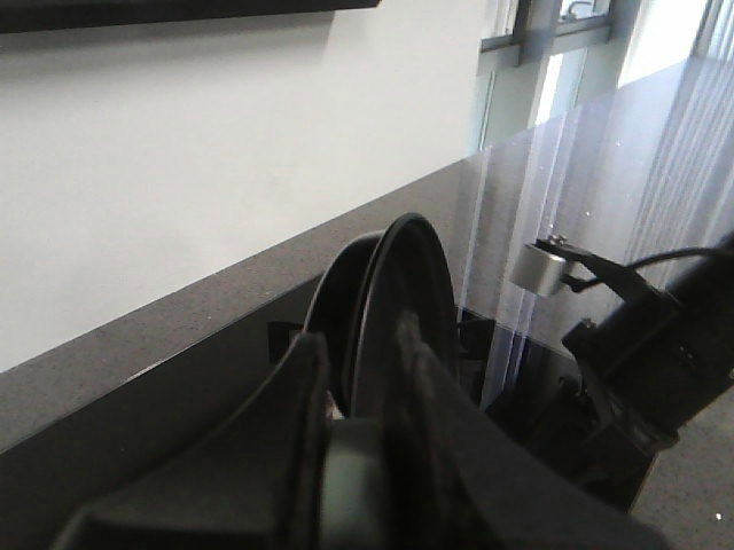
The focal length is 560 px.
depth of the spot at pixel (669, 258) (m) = 0.299
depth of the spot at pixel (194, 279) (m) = 0.694
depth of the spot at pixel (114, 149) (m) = 0.545
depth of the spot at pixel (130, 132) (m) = 0.551
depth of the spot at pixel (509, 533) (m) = 0.056
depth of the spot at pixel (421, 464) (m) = 0.084
